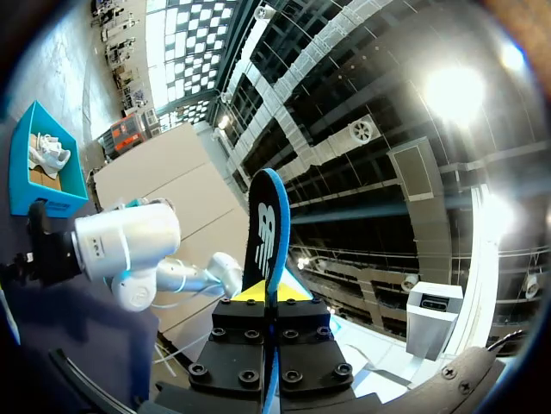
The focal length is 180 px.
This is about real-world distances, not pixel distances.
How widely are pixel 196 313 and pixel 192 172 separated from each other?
5.750ft

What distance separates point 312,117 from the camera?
501.7cm

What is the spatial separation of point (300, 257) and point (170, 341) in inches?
291.53

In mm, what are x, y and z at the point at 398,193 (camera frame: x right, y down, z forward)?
(3402, -487, 4134)

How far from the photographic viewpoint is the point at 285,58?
410.8 cm

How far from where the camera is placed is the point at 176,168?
82.28 inches

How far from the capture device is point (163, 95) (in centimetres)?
510.4

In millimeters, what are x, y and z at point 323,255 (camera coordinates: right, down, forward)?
(2112, 1890, 7437)

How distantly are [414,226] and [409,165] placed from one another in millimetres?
1659

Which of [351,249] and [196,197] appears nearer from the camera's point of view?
[196,197]

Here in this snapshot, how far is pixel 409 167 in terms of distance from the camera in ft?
11.109

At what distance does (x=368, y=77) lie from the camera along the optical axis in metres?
3.093

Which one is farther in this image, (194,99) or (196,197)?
(194,99)

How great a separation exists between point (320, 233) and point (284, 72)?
19.709 feet

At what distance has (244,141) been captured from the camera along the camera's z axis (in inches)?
295.71

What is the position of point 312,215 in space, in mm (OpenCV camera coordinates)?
(1437, 137, 6597)

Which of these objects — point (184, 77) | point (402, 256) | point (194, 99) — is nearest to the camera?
point (402, 256)

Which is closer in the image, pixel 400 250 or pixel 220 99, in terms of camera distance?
pixel 400 250

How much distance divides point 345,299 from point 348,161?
5.911 meters

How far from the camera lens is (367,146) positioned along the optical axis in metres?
4.260

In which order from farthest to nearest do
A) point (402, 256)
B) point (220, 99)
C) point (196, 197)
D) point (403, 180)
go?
1. point (220, 99)
2. point (402, 256)
3. point (403, 180)
4. point (196, 197)

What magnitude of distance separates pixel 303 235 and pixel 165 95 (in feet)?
27.642

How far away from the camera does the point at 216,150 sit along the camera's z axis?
8385 mm
